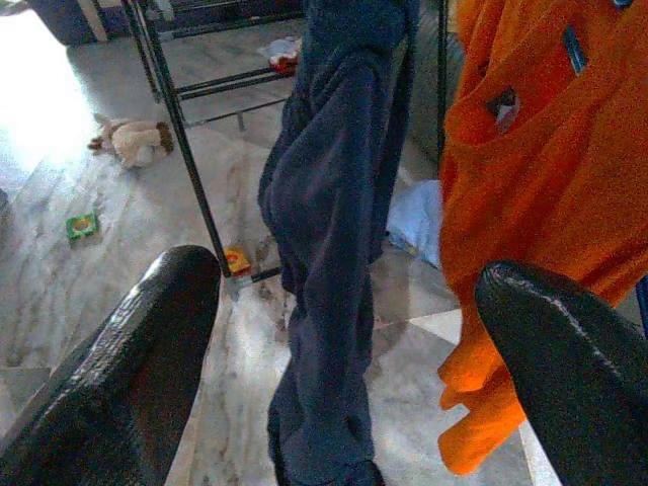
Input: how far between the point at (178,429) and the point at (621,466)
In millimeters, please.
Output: I get 74 millimeters.
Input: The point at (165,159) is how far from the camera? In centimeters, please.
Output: It's roughly 119.3 centimeters from the lens.
